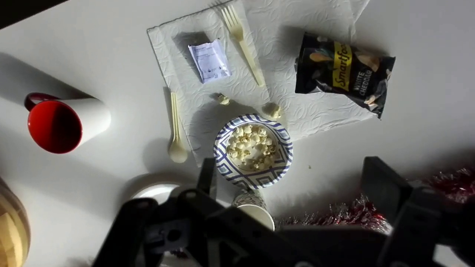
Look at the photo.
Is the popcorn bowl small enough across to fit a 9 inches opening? Yes
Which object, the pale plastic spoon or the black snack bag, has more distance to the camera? pale plastic spoon
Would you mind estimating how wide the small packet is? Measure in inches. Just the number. 2.3
